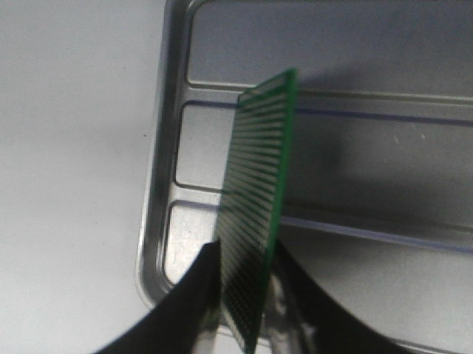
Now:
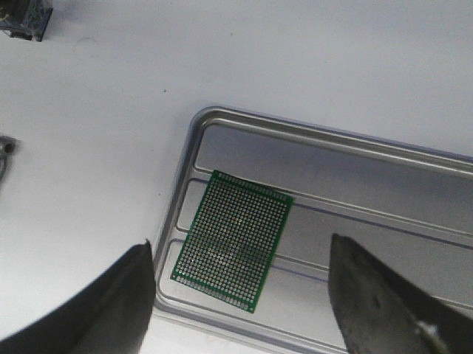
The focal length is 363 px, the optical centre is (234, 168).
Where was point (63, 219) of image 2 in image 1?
[27, 191]
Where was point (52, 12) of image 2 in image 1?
out of view
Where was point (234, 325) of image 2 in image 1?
hidden
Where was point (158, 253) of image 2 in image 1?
[152, 228]
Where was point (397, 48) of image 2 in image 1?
out of view
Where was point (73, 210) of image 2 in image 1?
[37, 177]
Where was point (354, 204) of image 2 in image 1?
out of view
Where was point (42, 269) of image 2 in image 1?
[17, 261]
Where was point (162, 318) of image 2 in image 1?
hidden
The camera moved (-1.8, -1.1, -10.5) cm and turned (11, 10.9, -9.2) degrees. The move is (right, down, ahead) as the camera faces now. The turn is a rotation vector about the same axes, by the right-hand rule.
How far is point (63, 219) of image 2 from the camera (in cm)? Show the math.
In image 1: (27, 191)
Lens distortion: small
Corrected for the turn = (27, 191) rotated by (-11, -10.9, 9.2) degrees = (-91, 225)
Shift in x = -91 - 63 = -154 px
Pixels from centre = -91 - 234 = -325 px
Depth = (focal length * move right - pixels from centre * move ahead) / shift = (363 * (-1.8) - (-325) * (-10.5)) / (-154) = (-653.4 - 3412.5) / (-154) = -4065.9 / (-154) = 26.4 cm
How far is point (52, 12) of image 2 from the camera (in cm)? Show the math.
In image 1: out of view, so can't triangulate
Depth ≈ 30.5 cm
